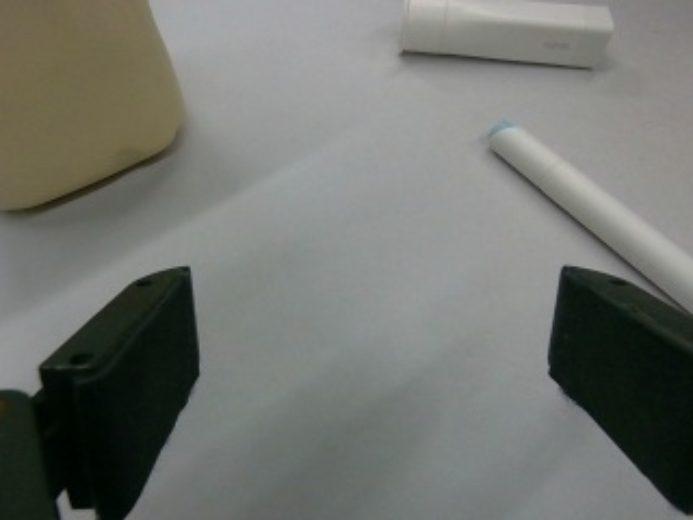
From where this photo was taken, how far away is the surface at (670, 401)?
69 mm

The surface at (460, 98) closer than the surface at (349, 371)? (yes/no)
no

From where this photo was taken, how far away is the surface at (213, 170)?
182 mm

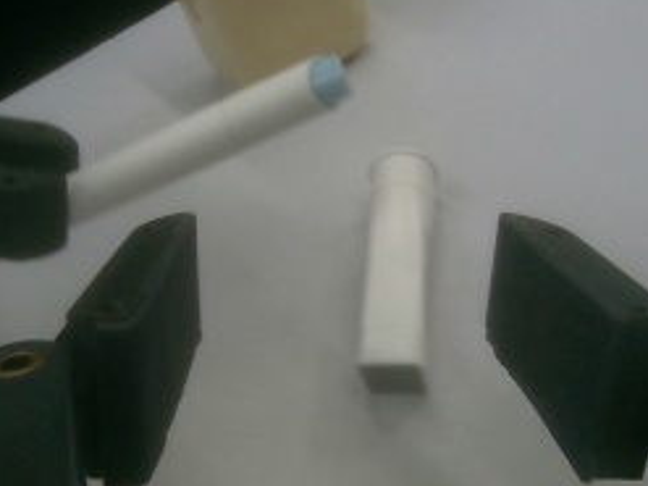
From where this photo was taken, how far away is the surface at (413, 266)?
181 mm

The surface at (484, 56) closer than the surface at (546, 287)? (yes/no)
no

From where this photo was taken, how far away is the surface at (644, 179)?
209 mm

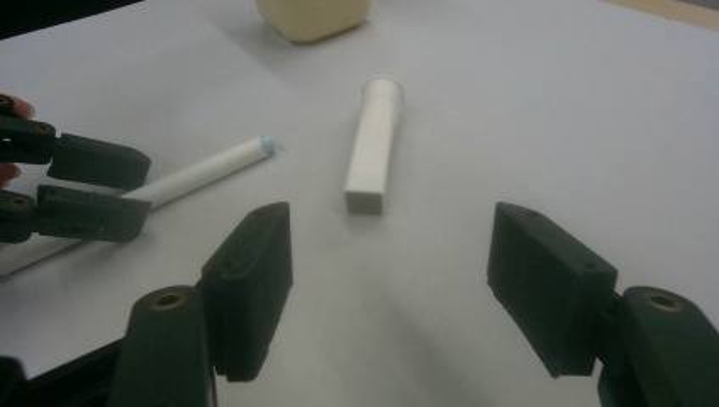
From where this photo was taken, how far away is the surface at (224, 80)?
277 mm

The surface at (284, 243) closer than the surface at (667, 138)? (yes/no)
yes

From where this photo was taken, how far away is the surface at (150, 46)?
323 mm

